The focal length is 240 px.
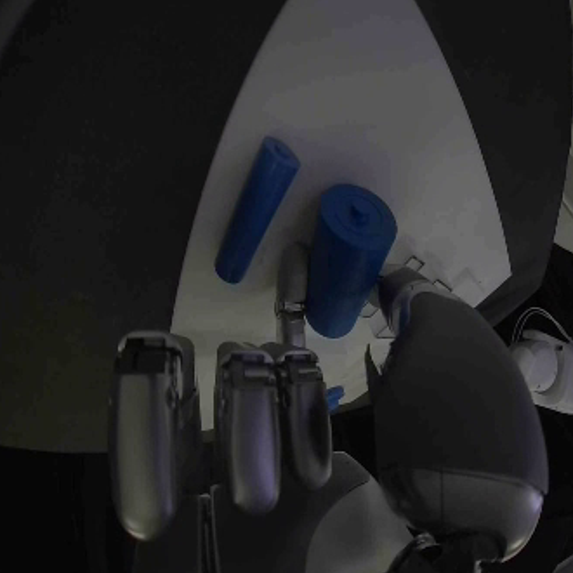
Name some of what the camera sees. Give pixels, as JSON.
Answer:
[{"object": "short blue cylinder", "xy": [344, 259]}]

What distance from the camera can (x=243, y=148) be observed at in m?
0.078

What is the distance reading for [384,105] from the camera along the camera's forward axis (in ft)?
0.248

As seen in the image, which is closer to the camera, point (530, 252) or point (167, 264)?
point (167, 264)

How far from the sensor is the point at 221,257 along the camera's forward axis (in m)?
0.096

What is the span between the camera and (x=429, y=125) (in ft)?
0.273

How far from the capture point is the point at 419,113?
3.10 inches

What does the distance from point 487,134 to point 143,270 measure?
0.612ft

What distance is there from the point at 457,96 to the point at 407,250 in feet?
0.280

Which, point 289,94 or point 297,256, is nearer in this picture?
point 289,94

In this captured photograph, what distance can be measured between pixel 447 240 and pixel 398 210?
0.063m

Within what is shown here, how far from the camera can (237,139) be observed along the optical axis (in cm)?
7.6

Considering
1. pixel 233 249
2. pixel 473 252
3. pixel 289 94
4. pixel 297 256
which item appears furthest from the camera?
pixel 473 252

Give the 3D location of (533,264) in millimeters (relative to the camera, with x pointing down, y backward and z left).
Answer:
(-47, -262, -430)

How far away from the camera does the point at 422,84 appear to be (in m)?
0.070

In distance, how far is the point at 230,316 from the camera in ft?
0.460

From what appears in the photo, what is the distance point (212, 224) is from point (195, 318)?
5.5cm

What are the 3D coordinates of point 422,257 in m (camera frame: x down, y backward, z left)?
(-0.019, -0.152, -0.099)
